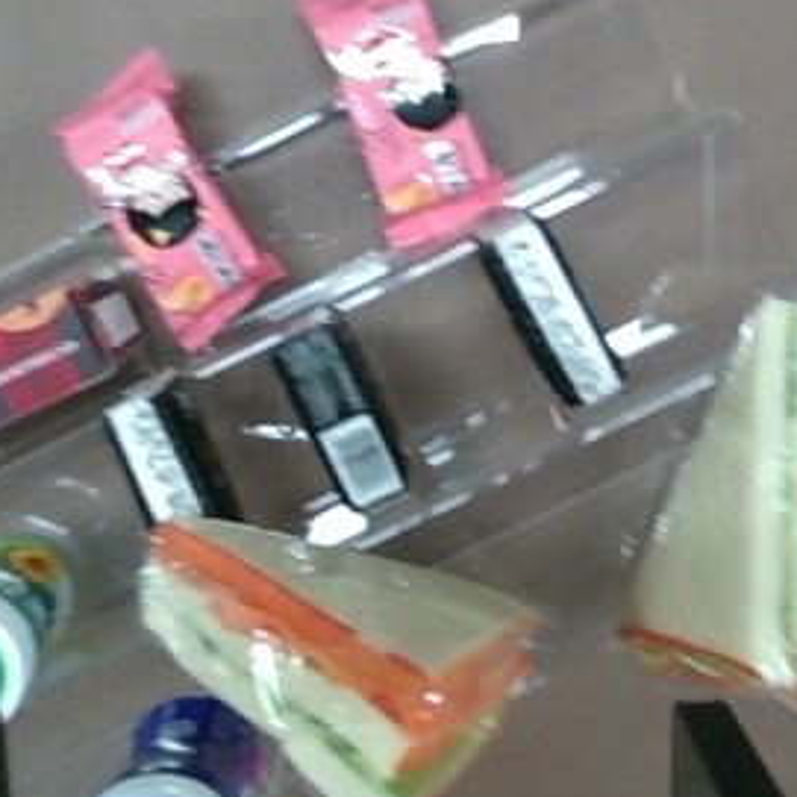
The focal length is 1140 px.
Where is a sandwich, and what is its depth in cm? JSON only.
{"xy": [372, 663], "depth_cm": 35.2}
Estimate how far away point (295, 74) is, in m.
0.556
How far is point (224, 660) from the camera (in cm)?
38.7
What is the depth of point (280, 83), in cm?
55.6
